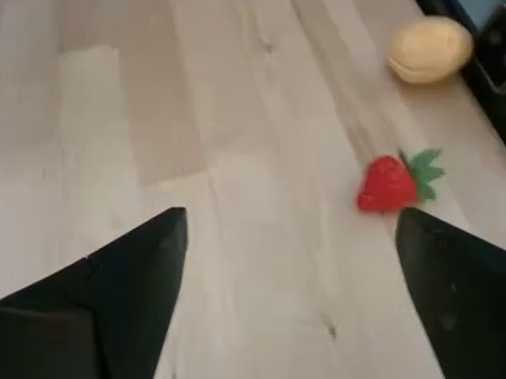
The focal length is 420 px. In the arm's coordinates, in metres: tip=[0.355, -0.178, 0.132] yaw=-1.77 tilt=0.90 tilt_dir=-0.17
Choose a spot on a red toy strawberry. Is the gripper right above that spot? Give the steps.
Red toy strawberry: pixel (398, 177)
Spot straight below the gripper: (287, 322)
Gap right in the image ≈ 0.062 m
Gap up in the image ≈ 0.067 m
Image right, in the arm's axes = (cos(yaw), sin(yaw)) = (cos(-1.77), sin(-1.77)) = (-0.198, -0.980)
Image up, in the arm's axes = (-sin(yaw), cos(yaw)) = (0.980, -0.198)
Move = gap right × image right + gap up × image up = 0.062 × (-0.198, -0.980) + 0.067 × (0.980, -0.198) = (0.053, -0.074) m
New position = tip + move = (0.355, -0.178) + (0.053, -0.074) = (0.408, -0.252) m
Distance to move = √(0.053² + (-0.074)²) = 0.091 m
Lined up (within 0.02 m)? 0.091 ≥ 0.02, so no
